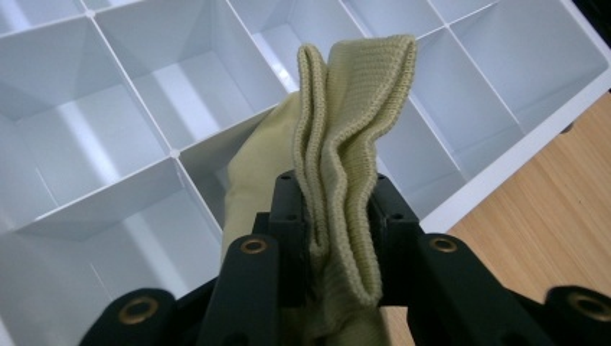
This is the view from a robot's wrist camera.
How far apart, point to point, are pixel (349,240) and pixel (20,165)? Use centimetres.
About 16cm.
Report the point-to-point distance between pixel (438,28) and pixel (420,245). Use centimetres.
About 17cm.
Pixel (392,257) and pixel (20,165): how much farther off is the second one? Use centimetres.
About 7cm.
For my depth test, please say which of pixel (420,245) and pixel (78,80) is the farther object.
Pixel (78,80).
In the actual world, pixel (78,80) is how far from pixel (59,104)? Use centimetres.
About 2cm.
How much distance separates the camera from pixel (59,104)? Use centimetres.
About 17cm.
